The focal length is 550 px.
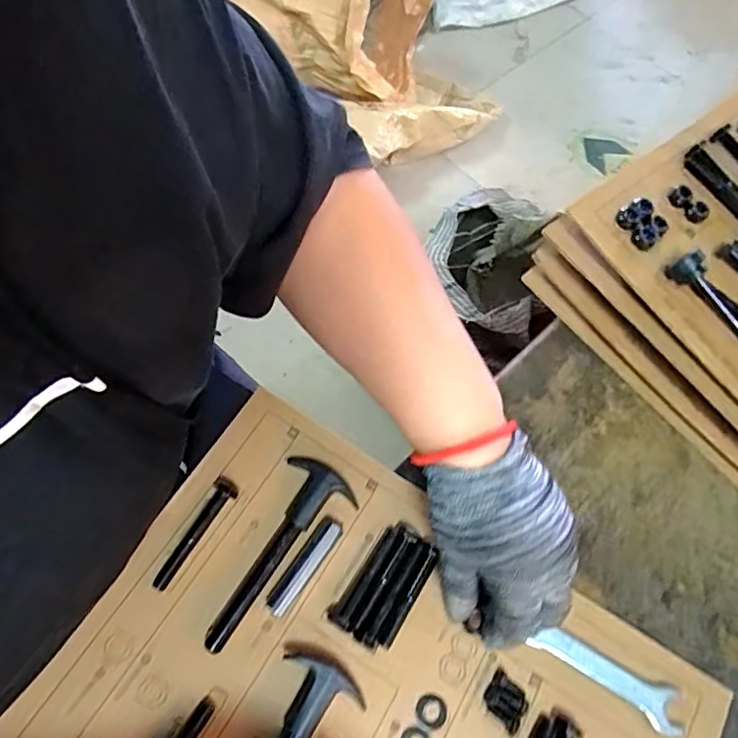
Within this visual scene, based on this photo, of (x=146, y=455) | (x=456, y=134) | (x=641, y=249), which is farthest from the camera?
(x=456, y=134)

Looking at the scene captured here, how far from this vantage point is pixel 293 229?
12.77 inches

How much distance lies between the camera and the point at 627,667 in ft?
1.184

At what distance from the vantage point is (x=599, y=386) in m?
0.454

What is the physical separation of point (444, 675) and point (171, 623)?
17.6 centimetres

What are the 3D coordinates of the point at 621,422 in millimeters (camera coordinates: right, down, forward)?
(200, 42, 438)

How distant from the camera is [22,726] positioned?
0.318 metres

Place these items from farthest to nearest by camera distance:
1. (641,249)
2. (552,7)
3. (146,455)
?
(552,7) > (641,249) > (146,455)

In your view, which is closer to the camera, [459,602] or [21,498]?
[21,498]

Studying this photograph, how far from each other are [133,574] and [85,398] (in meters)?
0.173

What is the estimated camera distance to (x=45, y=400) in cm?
21.7

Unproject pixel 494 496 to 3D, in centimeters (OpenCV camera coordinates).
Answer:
(7.0, 7.1, 30.7)

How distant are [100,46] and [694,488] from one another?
457 mm

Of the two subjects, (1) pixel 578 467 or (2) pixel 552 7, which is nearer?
(1) pixel 578 467

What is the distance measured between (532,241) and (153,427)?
2.370 ft

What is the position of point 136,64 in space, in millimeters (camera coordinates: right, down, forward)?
(-83, -108, 197)

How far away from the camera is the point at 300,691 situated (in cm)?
33.3

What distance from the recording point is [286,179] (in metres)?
0.304

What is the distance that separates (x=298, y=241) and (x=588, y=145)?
4.885 ft

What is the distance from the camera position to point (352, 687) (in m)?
0.342

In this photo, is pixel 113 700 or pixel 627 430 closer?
pixel 113 700

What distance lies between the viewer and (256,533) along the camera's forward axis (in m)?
0.379

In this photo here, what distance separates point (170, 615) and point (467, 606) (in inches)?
7.39
